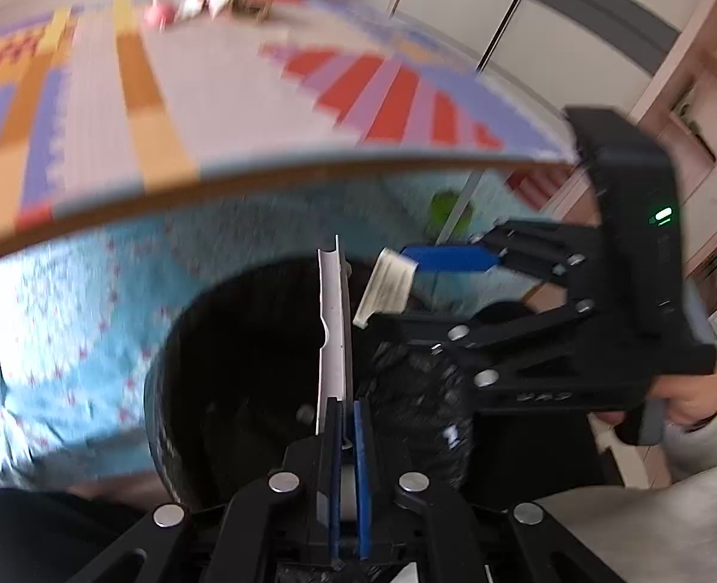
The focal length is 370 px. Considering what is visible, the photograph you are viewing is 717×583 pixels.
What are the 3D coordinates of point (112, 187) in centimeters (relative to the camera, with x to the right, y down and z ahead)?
(-10.7, -4.8, 13.1)

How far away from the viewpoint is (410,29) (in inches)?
21.05

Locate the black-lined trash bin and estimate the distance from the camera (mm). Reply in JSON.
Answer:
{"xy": [215, 341], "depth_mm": 252}

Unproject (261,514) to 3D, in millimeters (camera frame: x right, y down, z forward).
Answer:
(-19, 45, 63)

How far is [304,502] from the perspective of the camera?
2.85 inches

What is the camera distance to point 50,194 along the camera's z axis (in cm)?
11.7

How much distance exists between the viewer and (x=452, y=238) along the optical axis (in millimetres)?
587

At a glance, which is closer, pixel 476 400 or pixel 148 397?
pixel 476 400

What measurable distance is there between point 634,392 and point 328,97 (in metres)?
0.257

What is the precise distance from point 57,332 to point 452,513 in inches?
17.21

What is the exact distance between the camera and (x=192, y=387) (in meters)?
0.229

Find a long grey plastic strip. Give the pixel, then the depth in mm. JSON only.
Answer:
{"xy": [333, 329], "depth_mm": 143}

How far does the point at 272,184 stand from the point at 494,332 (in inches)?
5.02

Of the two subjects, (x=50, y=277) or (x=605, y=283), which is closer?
(x=605, y=283)

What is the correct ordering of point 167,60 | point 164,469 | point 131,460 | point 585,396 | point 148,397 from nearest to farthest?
point 585,396
point 164,469
point 148,397
point 167,60
point 131,460

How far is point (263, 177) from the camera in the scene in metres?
0.172

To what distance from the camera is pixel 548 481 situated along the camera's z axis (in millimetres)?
268

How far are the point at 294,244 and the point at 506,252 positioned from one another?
33.7cm

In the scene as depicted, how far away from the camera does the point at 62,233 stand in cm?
11.9
